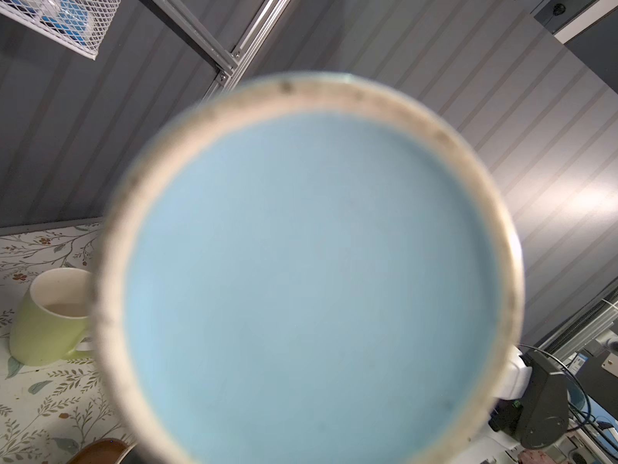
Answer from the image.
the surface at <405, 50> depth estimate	59 centimeters
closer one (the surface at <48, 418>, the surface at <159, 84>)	The surface at <48, 418>
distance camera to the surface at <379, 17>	59 centimeters
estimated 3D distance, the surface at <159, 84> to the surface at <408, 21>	55 centimeters
